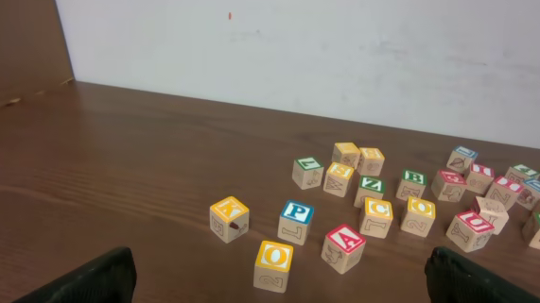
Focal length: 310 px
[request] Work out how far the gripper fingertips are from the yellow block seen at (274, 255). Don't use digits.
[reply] eighteen centimetres
